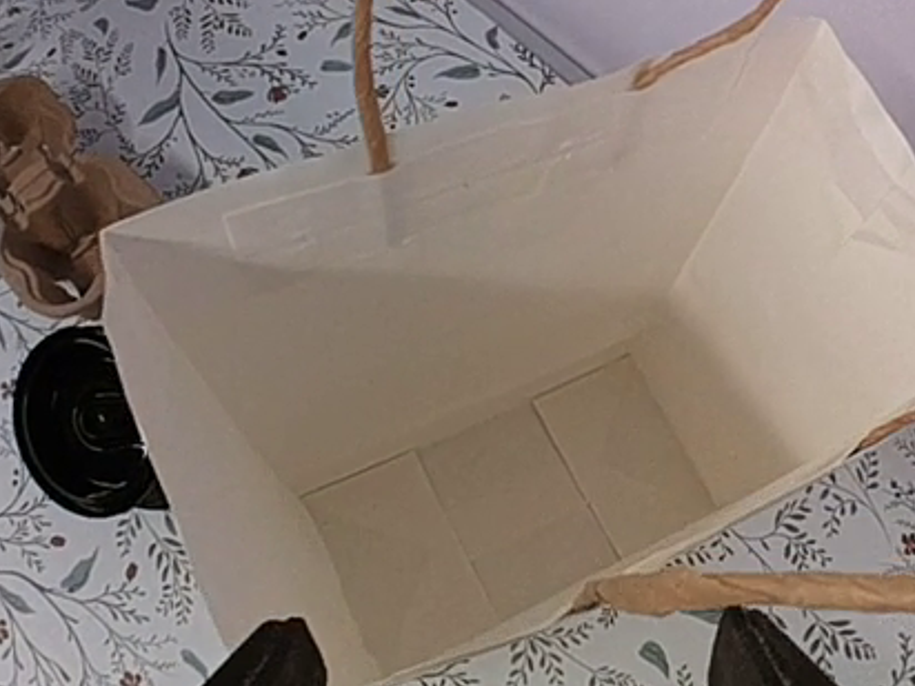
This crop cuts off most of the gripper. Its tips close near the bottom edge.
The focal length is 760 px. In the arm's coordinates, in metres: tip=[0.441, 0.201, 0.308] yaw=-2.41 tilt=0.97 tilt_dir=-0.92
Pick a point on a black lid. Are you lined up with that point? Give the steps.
Black lid: pixel (76, 429)
Where the gripper would land if lowered vertically: (450, 663)
Error right in the image ≈ -0.187 m
Error up in the image ≈ 0.098 m
Image right, in the arm's axes = (cos(yaw), sin(yaw)) = (cos(-2.41), sin(-2.41)) = (-0.744, -0.668)
Image up, in the arm's axes = (-sin(yaw), cos(yaw)) = (0.668, -0.744)
Move = error right * image right + error up * image up = -0.187 * (-0.744, -0.668) + 0.098 * (0.668, -0.744) = (0.205, 0.052) m
Goal = tip + move = (0.441, 0.201) + (0.205, 0.052) = (0.646, 0.253) m
Length of the move = sqrt(0.205^2 + 0.052^2) = 0.211 m
Lined up (within 0.02 m)? 0.211 >= 0.02, so no
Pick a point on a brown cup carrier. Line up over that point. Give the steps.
Brown cup carrier: pixel (85, 194)
Where the gripper would land if lowered vertically: (450, 663)
Error right in the image ≈ -0.240 m
Error up in the image ≈ 0.265 m
Image right, in the arm's axes = (cos(yaw), sin(yaw)) = (cos(-2.41), sin(-2.41)) = (-0.744, -0.668)
Image up, in the arm's axes = (-sin(yaw), cos(yaw)) = (0.668, -0.744)
Move = error right * image right + error up * image up = -0.240 * (-0.744, -0.668) + 0.265 * (0.668, -0.744) = (0.356, -0.037) m
Goal = tip + move = (0.441, 0.201) + (0.356, -0.037) = (0.797, 0.164) m
Length of the move = sqrt(0.356^2 + (-0.037)^2) = 0.358 m
Lined up to begin with (within 0.02 m)? 0.358 >= 0.02, so no
